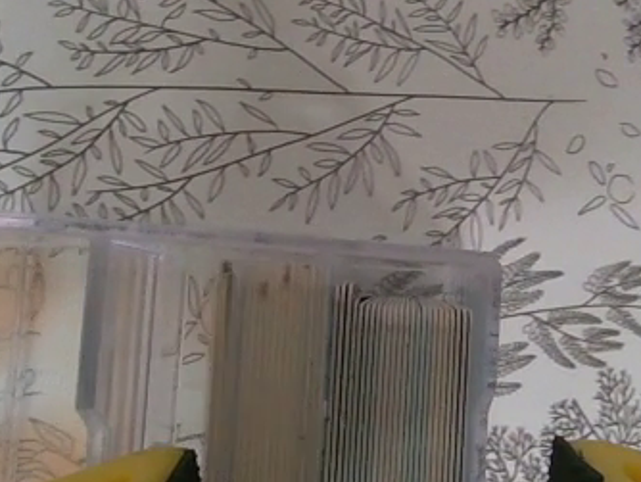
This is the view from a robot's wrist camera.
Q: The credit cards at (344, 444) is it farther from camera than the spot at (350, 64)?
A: No
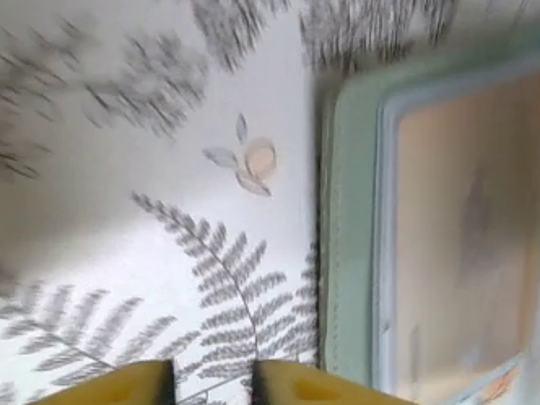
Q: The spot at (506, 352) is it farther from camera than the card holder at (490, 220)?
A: Yes
